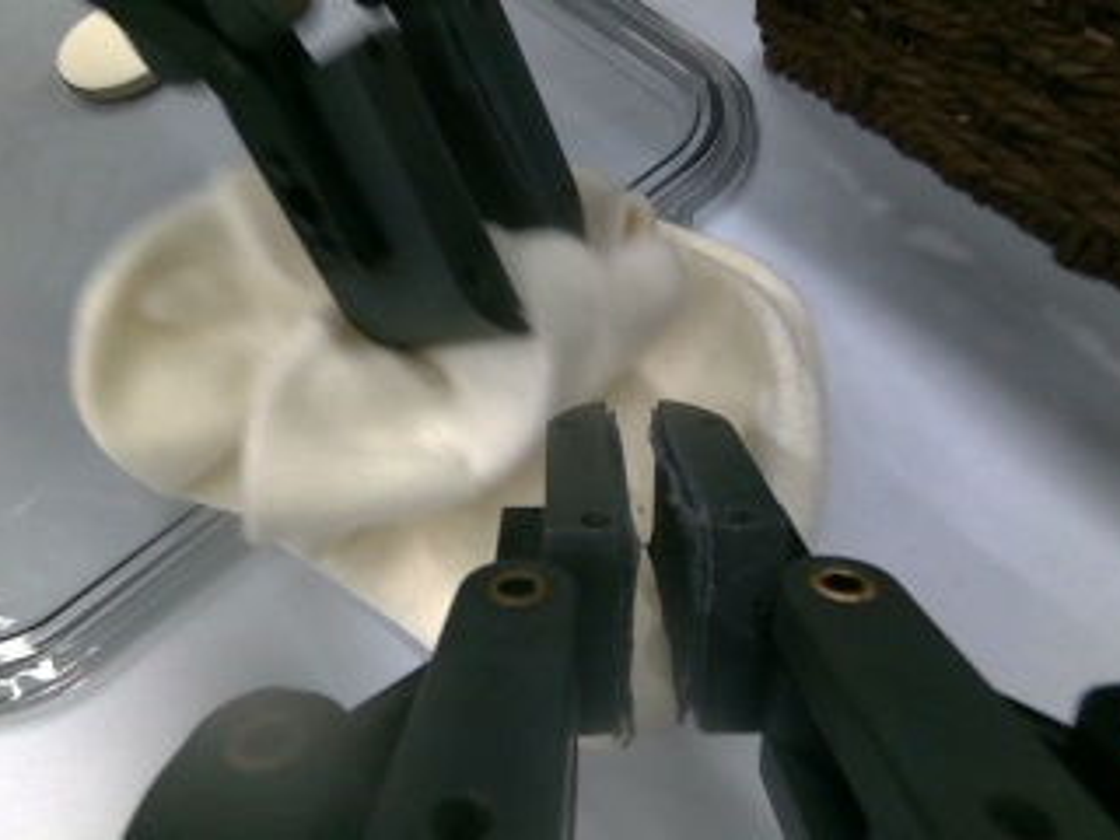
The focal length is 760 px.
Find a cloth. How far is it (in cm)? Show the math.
Location: (362, 446)
Endpoints: (78, 403), (820, 410)
Apparent span = √((820 - 78)² + (410 - 403)²) = 742 px
Real span ≈ 9.6 cm
Depth = focal length × real span / apparent span = 760 × 9.6 / 742 = 9.8 cm
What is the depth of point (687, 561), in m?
0.069
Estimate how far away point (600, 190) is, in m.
0.100
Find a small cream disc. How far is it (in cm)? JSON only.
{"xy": [99, 64], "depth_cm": 20.1}
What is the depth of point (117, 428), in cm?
9.7
